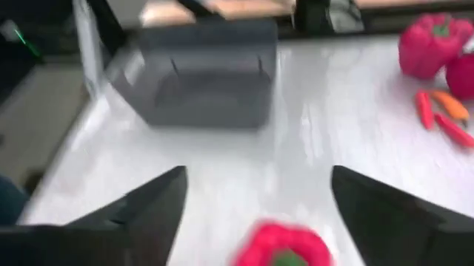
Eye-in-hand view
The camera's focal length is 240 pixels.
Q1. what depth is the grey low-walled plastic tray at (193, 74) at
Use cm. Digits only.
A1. 39.6

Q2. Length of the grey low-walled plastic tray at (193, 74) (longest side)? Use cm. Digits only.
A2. 21.9

